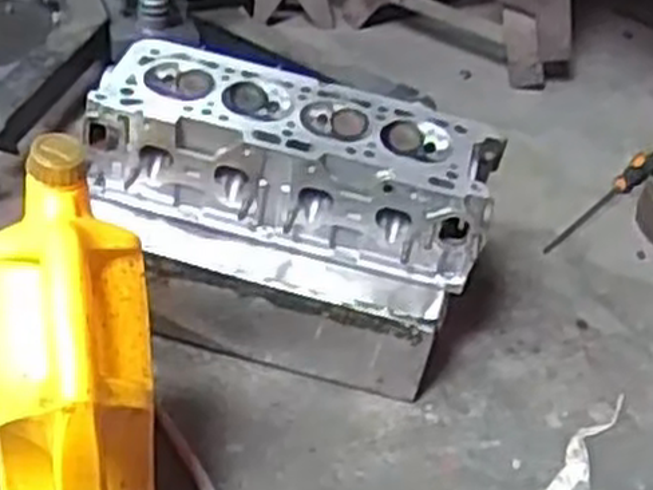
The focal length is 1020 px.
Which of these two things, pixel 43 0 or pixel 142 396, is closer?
pixel 142 396

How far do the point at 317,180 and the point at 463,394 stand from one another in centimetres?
27.8

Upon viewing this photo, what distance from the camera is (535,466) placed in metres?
0.985

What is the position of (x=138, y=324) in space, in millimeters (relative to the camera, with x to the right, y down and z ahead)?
(-140, 59, 746)

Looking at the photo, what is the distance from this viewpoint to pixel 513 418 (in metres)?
1.033

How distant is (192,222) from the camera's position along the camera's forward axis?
39.99 inches

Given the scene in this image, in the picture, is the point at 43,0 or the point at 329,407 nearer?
the point at 329,407

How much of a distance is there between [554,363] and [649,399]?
102 mm

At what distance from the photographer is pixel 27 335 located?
2.320ft

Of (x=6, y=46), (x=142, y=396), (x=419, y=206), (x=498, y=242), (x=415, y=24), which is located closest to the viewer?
(x=142, y=396)

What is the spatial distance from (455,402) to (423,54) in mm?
694

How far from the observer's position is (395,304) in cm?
100.9

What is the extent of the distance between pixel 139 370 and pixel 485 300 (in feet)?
1.691

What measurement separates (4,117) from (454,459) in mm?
611

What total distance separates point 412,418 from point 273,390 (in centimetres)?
14.2

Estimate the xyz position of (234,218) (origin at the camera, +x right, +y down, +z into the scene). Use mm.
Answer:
(-91, -25, 1004)

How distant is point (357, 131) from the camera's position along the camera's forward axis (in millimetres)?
1008

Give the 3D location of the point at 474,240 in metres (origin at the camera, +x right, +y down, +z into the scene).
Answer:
(0.138, -0.003, 0.970)

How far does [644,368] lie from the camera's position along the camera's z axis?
3.670 ft

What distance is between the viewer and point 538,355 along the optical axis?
110.8 cm

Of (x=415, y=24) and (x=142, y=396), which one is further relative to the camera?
(x=415, y=24)

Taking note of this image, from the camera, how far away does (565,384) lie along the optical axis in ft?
3.526

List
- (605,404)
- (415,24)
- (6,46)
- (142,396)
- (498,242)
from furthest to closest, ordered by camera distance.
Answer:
(415,24) > (6,46) > (498,242) > (605,404) > (142,396)
